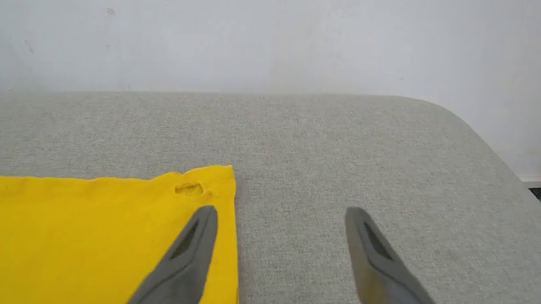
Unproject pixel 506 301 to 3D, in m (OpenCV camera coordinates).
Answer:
(0.150, 0.095, 0.190)

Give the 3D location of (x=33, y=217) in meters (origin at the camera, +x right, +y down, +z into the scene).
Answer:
(-0.152, 0.042, 0.206)

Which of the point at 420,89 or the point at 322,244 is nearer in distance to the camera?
the point at 322,244

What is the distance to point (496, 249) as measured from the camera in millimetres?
222

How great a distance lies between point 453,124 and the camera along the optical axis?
1.210 feet

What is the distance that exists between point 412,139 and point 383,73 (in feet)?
0.783

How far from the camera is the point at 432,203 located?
251mm

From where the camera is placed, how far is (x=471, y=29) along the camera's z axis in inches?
19.02

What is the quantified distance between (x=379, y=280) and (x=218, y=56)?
469 millimetres

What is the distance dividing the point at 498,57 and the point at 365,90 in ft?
0.716

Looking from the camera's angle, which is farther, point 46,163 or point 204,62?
point 204,62

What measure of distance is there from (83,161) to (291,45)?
34.1cm

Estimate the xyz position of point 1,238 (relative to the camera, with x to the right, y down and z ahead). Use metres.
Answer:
(-0.163, 0.052, 0.193)

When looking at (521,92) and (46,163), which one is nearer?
(46,163)

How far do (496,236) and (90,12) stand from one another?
1.731 ft

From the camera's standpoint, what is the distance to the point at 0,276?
0.175 metres

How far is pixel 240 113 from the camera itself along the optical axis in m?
0.341

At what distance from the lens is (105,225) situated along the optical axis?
20.5cm

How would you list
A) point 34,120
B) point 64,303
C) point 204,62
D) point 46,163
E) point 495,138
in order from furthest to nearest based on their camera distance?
point 495,138
point 204,62
point 34,120
point 46,163
point 64,303

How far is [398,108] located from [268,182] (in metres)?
0.221

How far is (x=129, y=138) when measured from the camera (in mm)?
288

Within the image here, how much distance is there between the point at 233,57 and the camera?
1.647 feet

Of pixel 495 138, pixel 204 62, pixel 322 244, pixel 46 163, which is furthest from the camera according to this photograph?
pixel 495 138
